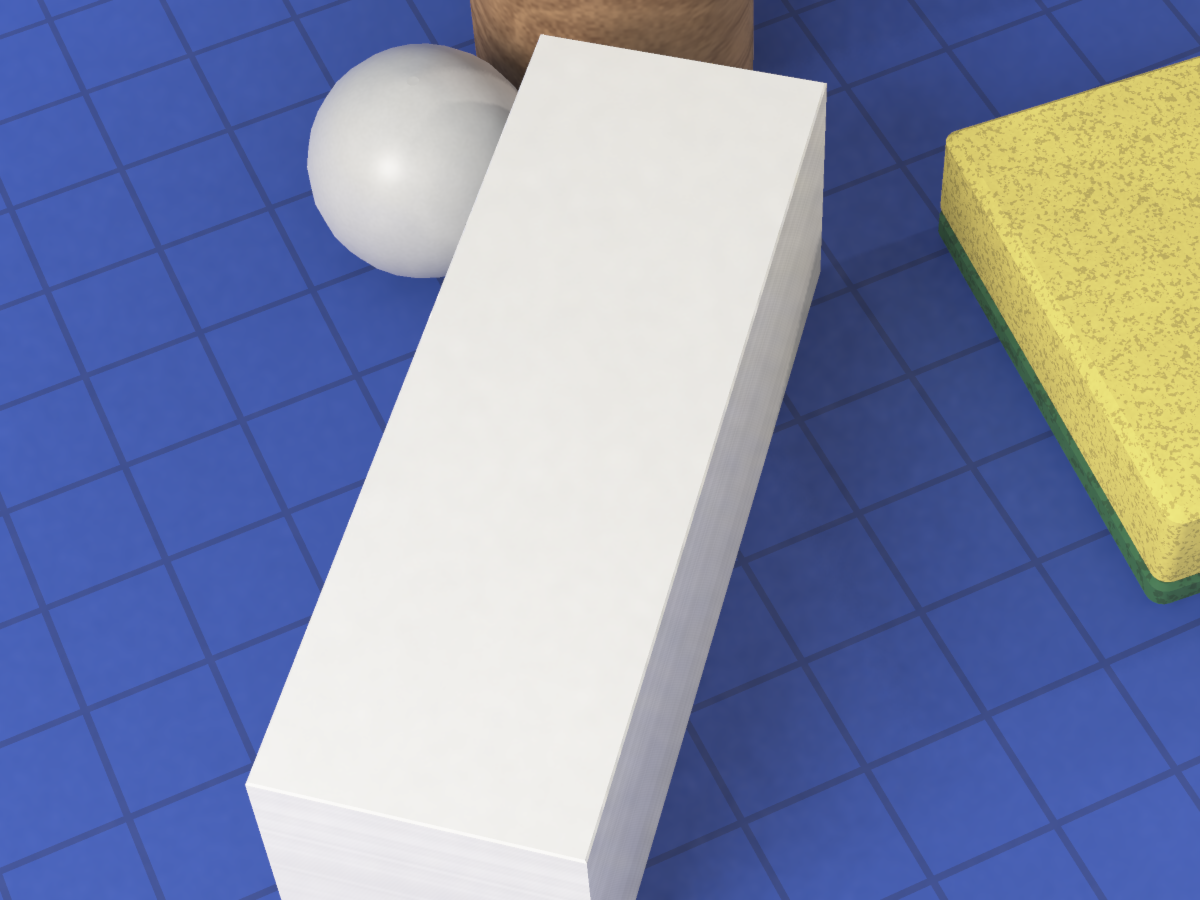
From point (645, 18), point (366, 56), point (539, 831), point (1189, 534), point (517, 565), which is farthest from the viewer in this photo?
point (366, 56)

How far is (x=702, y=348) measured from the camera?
0.433 m

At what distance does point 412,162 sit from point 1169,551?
147 millimetres

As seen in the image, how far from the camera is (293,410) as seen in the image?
49.4 centimetres

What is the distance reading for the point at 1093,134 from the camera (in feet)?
1.598

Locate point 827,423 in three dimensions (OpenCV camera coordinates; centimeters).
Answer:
(4.1, -0.5, 48.7)

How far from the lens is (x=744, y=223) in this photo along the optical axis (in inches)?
17.60

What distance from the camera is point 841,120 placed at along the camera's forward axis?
52.9 centimetres

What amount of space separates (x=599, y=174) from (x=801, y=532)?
0.073 m

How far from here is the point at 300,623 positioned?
0.467 metres

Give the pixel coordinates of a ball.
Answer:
(407, 154)

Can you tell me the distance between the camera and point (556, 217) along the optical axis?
0.450 meters

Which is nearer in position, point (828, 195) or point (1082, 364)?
point (1082, 364)

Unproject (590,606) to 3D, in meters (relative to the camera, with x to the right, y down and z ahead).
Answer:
(-0.001, 0.023, 0.405)

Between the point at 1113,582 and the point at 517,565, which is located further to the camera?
the point at 1113,582

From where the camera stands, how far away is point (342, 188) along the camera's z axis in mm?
483

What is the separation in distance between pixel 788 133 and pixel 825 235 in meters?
0.056

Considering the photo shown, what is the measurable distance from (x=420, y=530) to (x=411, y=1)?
0.567 feet
